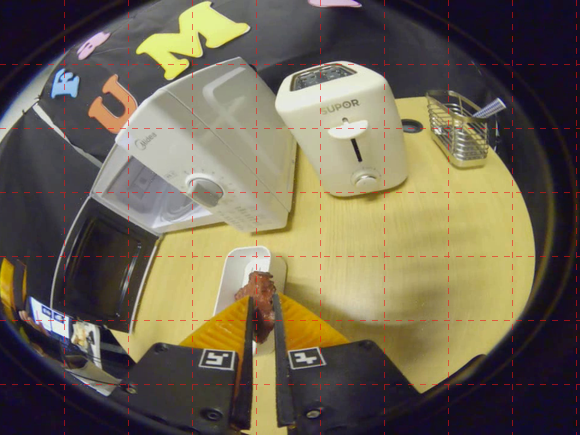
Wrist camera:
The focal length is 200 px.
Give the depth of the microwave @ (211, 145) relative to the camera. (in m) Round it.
0.15 m
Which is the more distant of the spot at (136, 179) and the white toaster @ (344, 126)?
the spot at (136, 179)
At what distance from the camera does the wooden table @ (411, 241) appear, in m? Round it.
0.19 m
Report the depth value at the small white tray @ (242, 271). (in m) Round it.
0.25 m
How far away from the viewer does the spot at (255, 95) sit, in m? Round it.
0.25 m
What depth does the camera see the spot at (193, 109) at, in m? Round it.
0.14 m
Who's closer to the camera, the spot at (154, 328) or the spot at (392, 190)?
the spot at (392, 190)
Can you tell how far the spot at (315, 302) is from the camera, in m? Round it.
0.20 m
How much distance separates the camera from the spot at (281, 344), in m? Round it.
0.08 m
